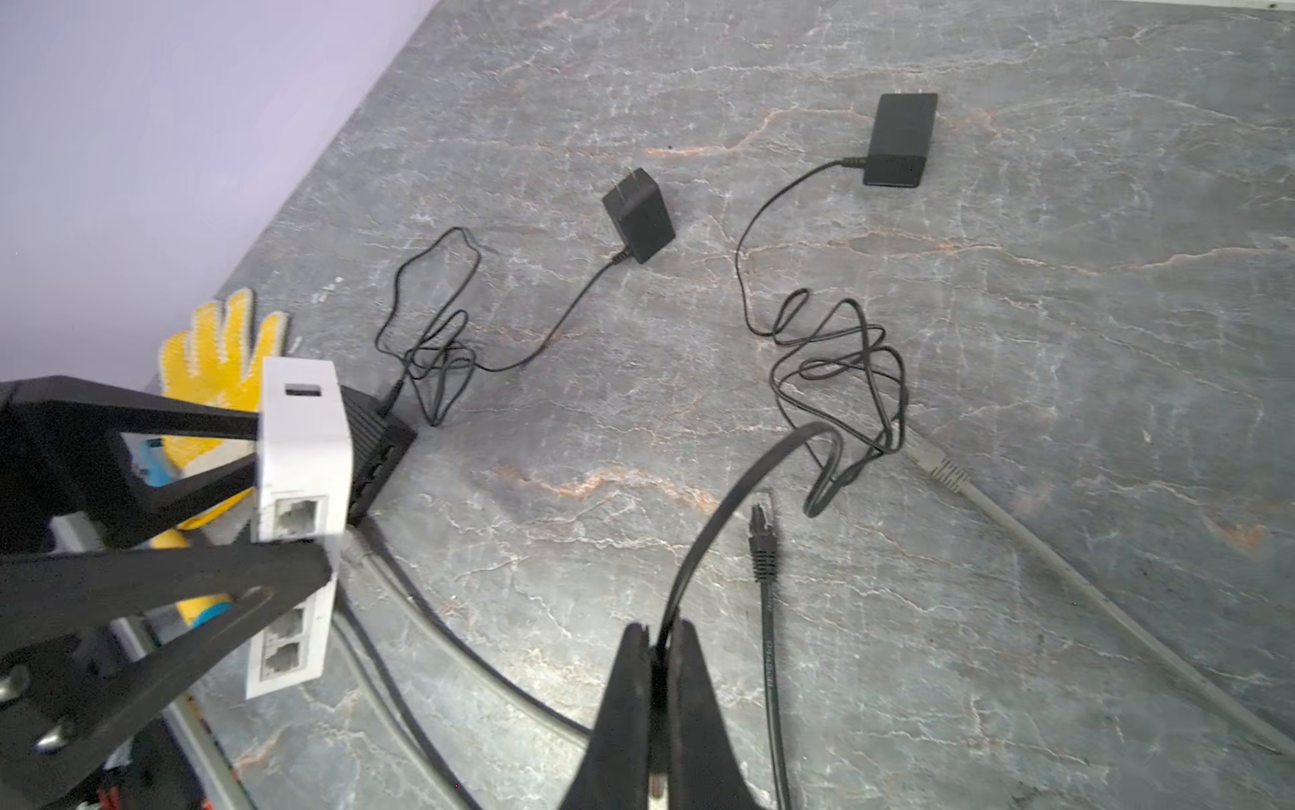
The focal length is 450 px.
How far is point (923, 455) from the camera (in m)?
0.238
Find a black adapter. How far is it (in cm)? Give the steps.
Position in the image: (906, 111)
Opposite edges: (872, 133), (929, 145)
Size in the image = √((929 - 872)² + (145 - 133)²) = 58 px
True size ≈ 3.4 cm
Depth = focal length × true size / size in the image = 450 × 3.4 / 58 = 26.4 cm
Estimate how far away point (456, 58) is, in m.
0.512
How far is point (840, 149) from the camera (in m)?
0.326
